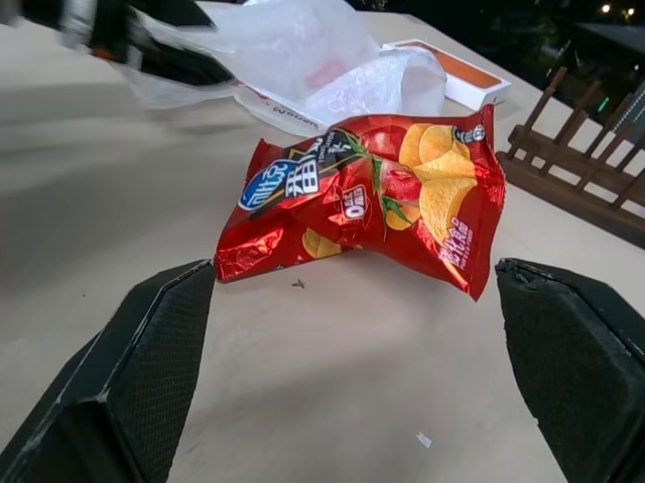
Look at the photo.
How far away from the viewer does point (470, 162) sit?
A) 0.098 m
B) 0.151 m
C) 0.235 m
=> C) 0.235 m
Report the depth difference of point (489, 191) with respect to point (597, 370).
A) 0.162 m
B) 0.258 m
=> A) 0.162 m
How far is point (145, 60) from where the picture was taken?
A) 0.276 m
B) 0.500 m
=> A) 0.276 m
